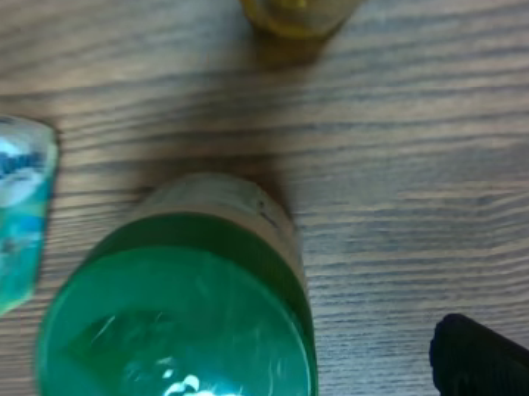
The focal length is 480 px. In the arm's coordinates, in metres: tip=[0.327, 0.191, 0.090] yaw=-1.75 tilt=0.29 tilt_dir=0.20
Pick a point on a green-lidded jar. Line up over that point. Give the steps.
Green-lidded jar: at (174, 348)
Going straight down, the gripper lands at: (209, 315)
Gap right in the picture ≈ -0.007 m
Gap up in the picture ≈ -0.009 m
Picture right, in the arm's axes = (cos(yaw), sin(yaw)) = (cos(-1.75), sin(-1.75)) = (-0.178, -0.984)
Picture up, in the arm's axes = (-sin(yaw), cos(yaw)) = (0.984, -0.178)
Move = gap right × picture right + gap up × picture up = -0.007 × (-0.178, -0.984) + (-0.009) × (0.984, -0.178) = (-0.008, 0.008) m
Target = tip + move = (0.327, 0.191) + (-0.008, 0.008) = (0.319, 0.199) m
Distance to move = √((-0.008)² + 0.008²) = 0.011 m
Lined up to begin with (within 0.02 m)? 0.011 < 0.02, so yes
